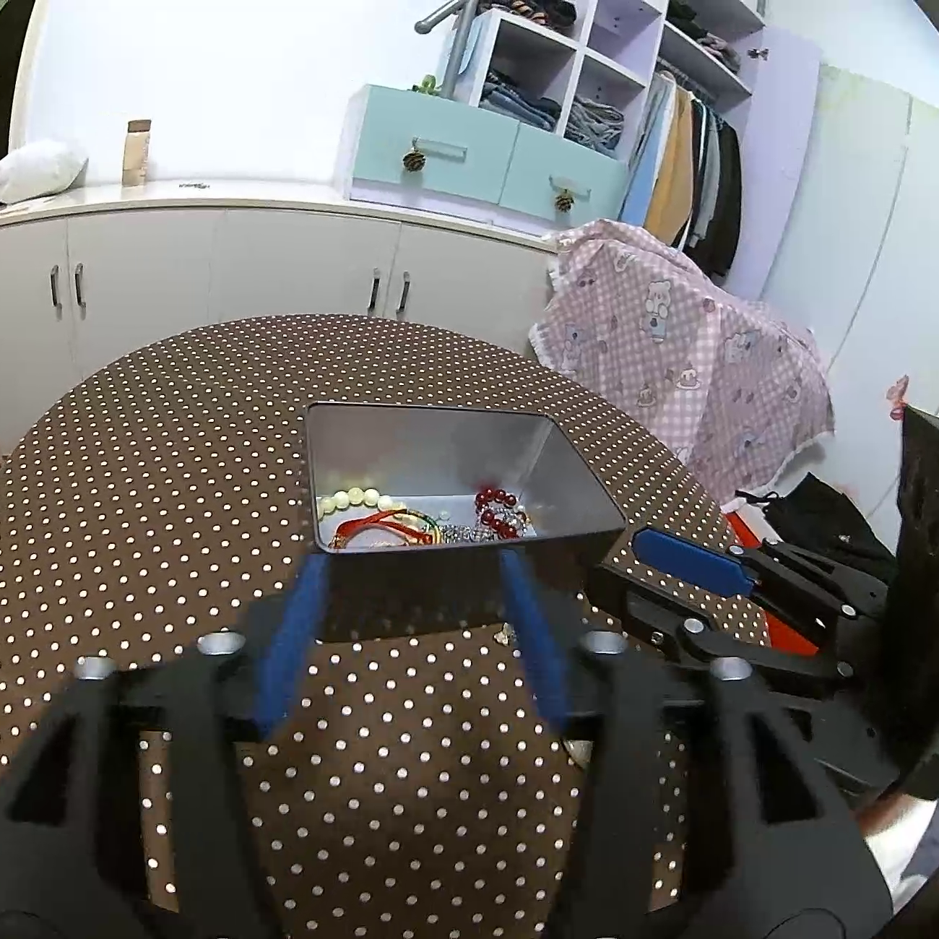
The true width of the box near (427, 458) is sixteen centimetres.
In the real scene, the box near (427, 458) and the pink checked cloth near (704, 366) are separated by seventy-one centimetres, point to point.
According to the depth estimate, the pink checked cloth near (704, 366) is seventy centimetres from the camera.
